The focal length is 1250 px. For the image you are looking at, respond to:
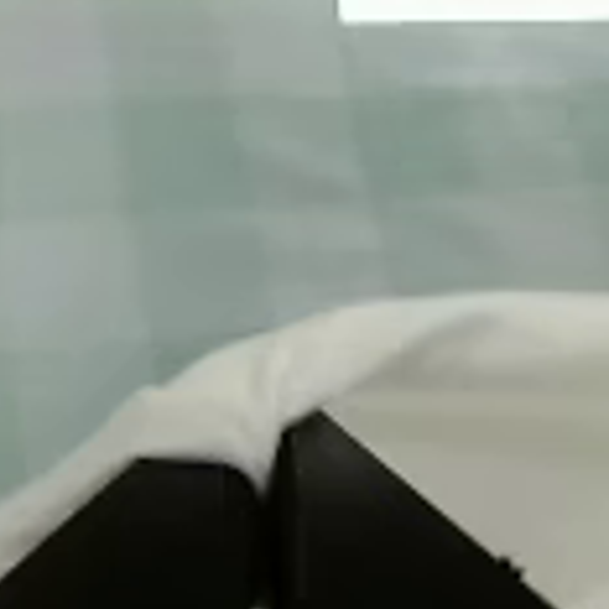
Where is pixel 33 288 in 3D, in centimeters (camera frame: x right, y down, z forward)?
(-7.6, -0.4, 35.1)

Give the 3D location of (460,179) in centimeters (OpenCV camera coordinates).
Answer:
(5.0, -4.0, 39.9)

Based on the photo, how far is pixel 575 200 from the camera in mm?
417

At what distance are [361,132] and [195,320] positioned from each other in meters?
0.09

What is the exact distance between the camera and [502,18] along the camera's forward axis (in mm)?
432

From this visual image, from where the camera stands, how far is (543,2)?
17.28 inches

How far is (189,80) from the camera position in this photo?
387 millimetres

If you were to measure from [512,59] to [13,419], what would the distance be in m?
0.21

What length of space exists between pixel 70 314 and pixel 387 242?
10.0 cm

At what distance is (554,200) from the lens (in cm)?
41.5

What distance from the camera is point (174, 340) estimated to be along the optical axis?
14.08 inches

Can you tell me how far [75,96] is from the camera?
0.38m

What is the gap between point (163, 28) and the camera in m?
0.39

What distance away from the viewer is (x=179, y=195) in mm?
372

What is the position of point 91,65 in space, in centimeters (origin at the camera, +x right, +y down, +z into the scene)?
(-6.6, -7.4, 38.0)

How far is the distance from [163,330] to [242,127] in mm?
72

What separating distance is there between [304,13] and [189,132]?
6.1 cm

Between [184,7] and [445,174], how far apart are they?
99mm
